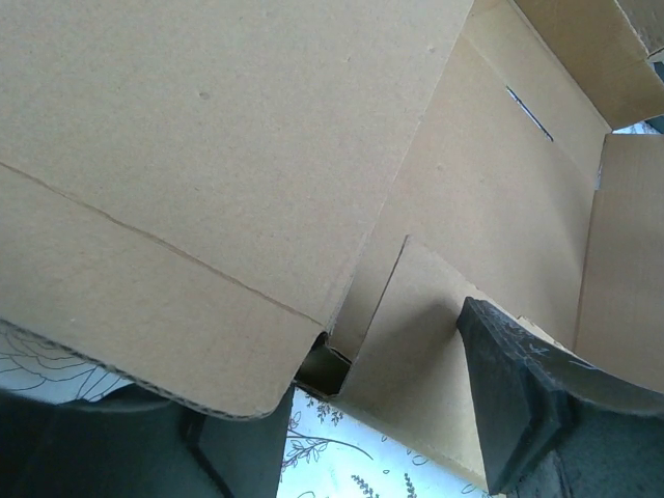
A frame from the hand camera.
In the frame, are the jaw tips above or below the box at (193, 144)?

below

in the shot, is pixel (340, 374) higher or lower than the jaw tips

lower

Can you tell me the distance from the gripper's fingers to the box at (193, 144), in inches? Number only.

3.2

